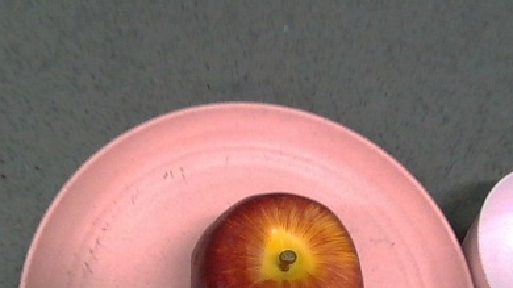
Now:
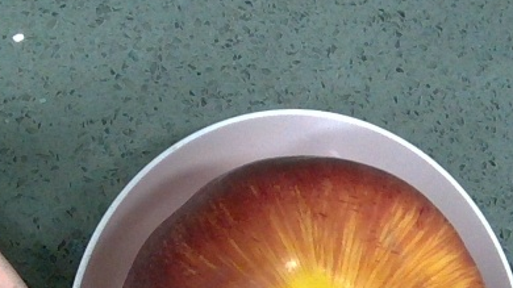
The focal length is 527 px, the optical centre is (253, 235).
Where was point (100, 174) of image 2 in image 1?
[450, 189]
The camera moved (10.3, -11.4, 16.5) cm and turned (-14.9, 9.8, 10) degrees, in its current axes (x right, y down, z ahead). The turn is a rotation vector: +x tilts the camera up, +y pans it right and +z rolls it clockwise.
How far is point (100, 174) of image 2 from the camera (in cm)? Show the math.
Same point in image 1: (450, 189)
Lens distortion: small
Corrected for the turn = (450, 189) rotated by (14.9, -9.8, -10) degrees = (339, 23)
Shift in x = 339 - 100 = 239 px
Pixels from centre = 339 - 253 = 86 px
Depth = (focal length * move right - pixels from centre * move ahead) / shift = (527 * 10.3 - 86 * 16.5) / 239 = (5428.1 - 1419) / 239 = 4009.1 / 239 = 16.8 cm
